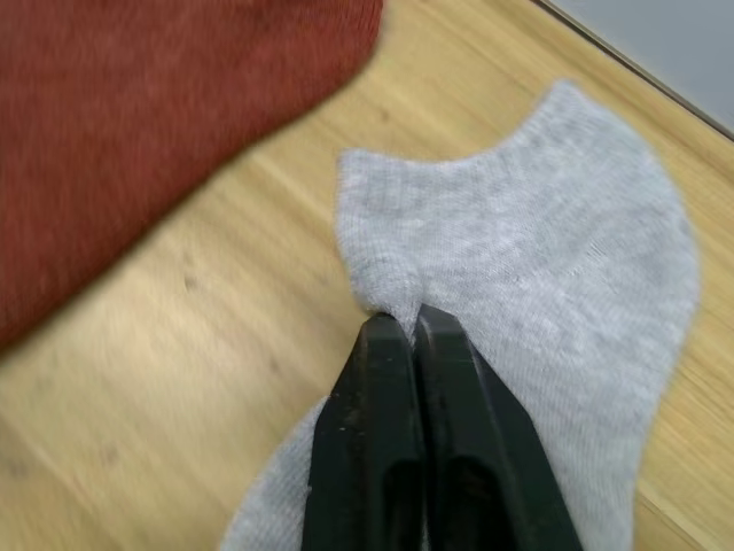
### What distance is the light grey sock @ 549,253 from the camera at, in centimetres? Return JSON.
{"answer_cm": 11.5}

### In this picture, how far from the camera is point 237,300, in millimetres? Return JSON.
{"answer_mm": 122}

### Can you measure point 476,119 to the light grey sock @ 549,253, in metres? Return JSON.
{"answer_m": 0.060}

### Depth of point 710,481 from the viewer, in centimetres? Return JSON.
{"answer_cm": 10.8}

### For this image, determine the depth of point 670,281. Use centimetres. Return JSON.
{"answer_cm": 11.7}

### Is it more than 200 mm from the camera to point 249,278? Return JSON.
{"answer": false}

